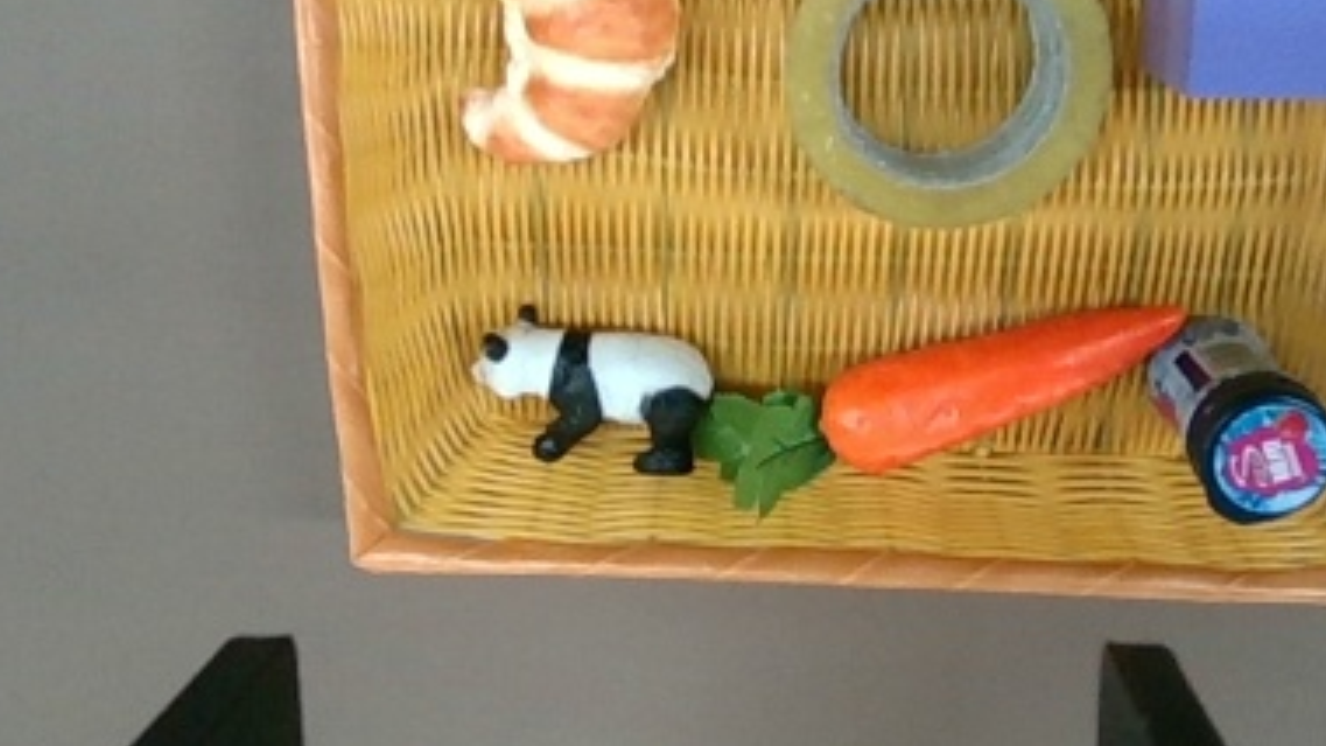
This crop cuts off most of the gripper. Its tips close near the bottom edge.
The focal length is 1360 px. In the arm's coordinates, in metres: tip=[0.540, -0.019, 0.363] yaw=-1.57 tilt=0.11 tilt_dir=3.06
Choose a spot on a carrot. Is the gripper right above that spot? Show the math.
Carrot: pixel (893, 408)
Where the gripper would land: (766, 182)
Offset right in the picture: about 0.046 m
Offset up in the picture: about -0.081 m
Picture right, in the arm's axes = (cos(yaw), sin(yaw)) = (cos(-1.57), sin(-1.57)) = (0.001, -1.000)
Picture up, in the arm's axes = (-sin(yaw), cos(yaw)) = (1.000, 0.001)
Move = offset right * picture right + offset up * picture up = 0.046 * (0.001, -1.000) + (-0.081) * (1.000, 0.001) = (-0.081, -0.046) m
Goal = tip + move = (0.540, -0.019) + (-0.081, -0.046) = (0.459, -0.065) m
Distance to move = sqrt((-0.081)^2 + (-0.046)^2) = 0.093 m
Lined up (within 0.02 m)? 0.093 >= 0.02, so no
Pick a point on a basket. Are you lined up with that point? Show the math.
Basket: pixel (1320, 222)
Where the gripper would land: (766, 182)
Offset right in the picture: about 0.211 m
Offset up in the picture: about -0.018 m
Picture right, in the arm's axes = (cos(yaw), sin(yaw)) = (cos(-1.57), sin(-1.57)) = (0.001, -1.000)
Picture up, in the arm's axes = (-sin(yaw), cos(yaw)) = (1.000, 0.001)
Move = offset right * picture right + offset up * picture up = 0.211 * (0.001, -1.000) + (-0.018) * (1.000, 0.001) = (-0.018, -0.211) m
Goal = tip + move = (0.540, -0.019) + (-0.018, -0.211) = (0.522, -0.230) m
Distance to move = sqrt((-0.018)^2 + (-0.211)^2) = 0.212 m
Lined up (within 0.02 m)? 0.212 >= 0.02, so no
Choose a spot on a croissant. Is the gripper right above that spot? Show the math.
Croissant: pixel (589, 1)
Where the gripper would land: (766, 182)
Offset right in the picture: about -0.057 m
Offset up in the picture: about 0.072 m
Picture right, in the arm's axes = (cos(yaw), sin(yaw)) = (cos(-1.57), sin(-1.57)) = (0.001, -1.000)
Picture up, in the arm's axes = (-sin(yaw), cos(yaw)) = (1.000, 0.001)
Move = offset right * picture right + offset up * picture up = -0.057 * (0.001, -1.000) + 0.072 * (1.000, 0.001) = (0.072, 0.057) m
Goal = tip + move = (0.540, -0.019) + (0.072, 0.057) = (0.612, 0.038) m
Distance to move = sqrt(0.072^2 + 0.057^2) = 0.092 m
Lined up (within 0.02 m)? 0.092 >= 0.02, so no
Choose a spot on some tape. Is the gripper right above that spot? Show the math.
Tape: pixel (988, 180)
Where the gripper would land: (766, 182)
Offset right in the picture: about 0.078 m
Offset up in the picture: about 0.008 m
Picture right, in the arm's axes = (cos(yaw), sin(yaw)) = (cos(-1.57), sin(-1.57)) = (0.001, -1.000)
Picture up, in the arm's axes = (-sin(yaw), cos(yaw)) = (1.000, 0.001)
Move = offset right * picture right + offset up * picture up = 0.078 * (0.001, -1.000) + 0.008 * (1.000, 0.001) = (0.008, -0.078) m
Goal = tip + move = (0.540, -0.019) + (0.008, -0.078) = (0.548, -0.097) m
Distance to move = sqrt(0.008^2 + (-0.078)^2) = 0.078 m
Lined up (within 0.02 m)? 0.078 >= 0.02, so no
